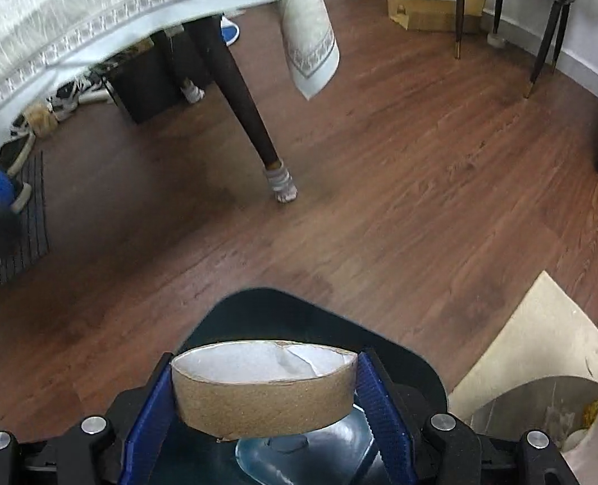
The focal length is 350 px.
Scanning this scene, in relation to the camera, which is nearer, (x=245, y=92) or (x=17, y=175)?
(x=245, y=92)

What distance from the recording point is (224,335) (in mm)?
313

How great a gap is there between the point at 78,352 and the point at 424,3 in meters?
1.742

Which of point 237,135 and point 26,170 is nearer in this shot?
point 237,135

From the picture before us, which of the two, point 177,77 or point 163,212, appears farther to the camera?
point 177,77

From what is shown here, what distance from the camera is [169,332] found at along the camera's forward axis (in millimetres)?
576

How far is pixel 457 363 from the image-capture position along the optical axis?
49.9cm

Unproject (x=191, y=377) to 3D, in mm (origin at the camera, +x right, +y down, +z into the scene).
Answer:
(-33, 41, 96)

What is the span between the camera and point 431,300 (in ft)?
1.860

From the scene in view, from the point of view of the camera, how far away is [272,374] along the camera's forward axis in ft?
0.336

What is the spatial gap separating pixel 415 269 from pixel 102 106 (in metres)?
1.219

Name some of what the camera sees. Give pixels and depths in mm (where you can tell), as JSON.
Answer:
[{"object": "flattened brown cardboard tape ring", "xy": [264, 401]}, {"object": "dark teal square plastic bin", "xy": [408, 381]}, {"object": "cream rug", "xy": [543, 335], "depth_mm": 497}]

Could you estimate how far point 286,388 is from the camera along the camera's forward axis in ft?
0.313

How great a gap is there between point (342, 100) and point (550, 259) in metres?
0.667

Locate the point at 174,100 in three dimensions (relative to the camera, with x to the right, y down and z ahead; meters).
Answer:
(-0.381, -0.456, 0.969)

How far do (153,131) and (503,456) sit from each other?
1.063 m

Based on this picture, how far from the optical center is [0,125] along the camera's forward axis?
229 mm

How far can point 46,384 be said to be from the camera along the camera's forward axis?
52.3 cm
